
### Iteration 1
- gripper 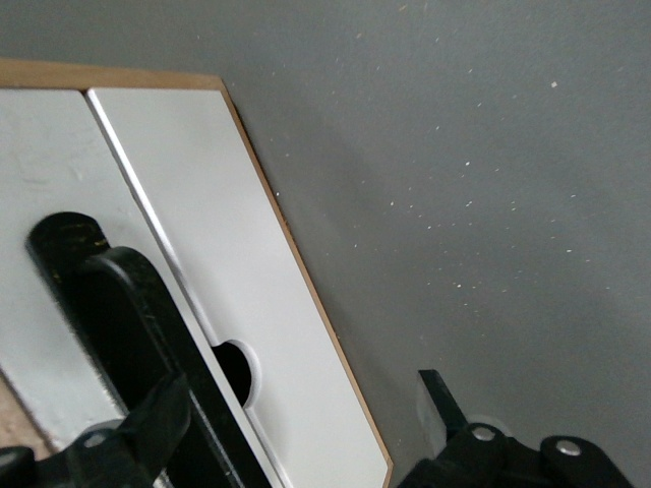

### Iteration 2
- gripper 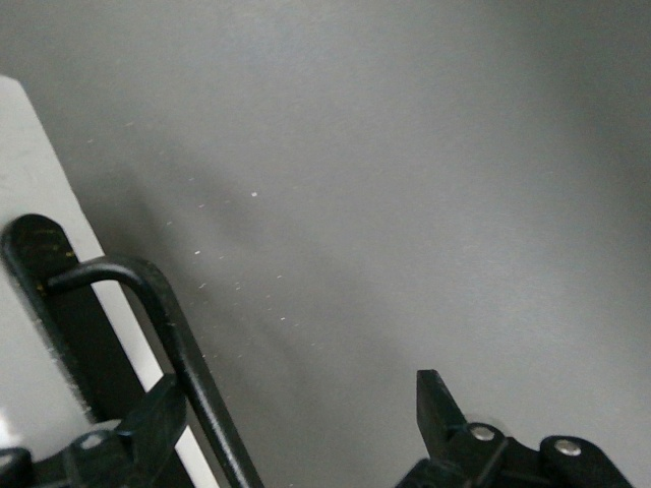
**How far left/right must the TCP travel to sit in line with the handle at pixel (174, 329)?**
With respect to the gripper tips, the lateral displacement of the handle at pixel (174, 329) is 41 mm to the left.

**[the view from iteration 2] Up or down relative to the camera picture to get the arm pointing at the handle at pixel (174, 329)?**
To point straight at the handle at pixel (174, 329), the robot's hand shifts in its camera picture up.

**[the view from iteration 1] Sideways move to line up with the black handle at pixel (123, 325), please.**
The arm's lateral step to align the jaws with the black handle at pixel (123, 325) is 70 mm to the left.

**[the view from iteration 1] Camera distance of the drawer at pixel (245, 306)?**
The distance from the camera to the drawer at pixel (245, 306) is 230 mm.

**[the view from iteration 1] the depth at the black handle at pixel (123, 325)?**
The camera sees the black handle at pixel (123, 325) at a depth of 154 mm.

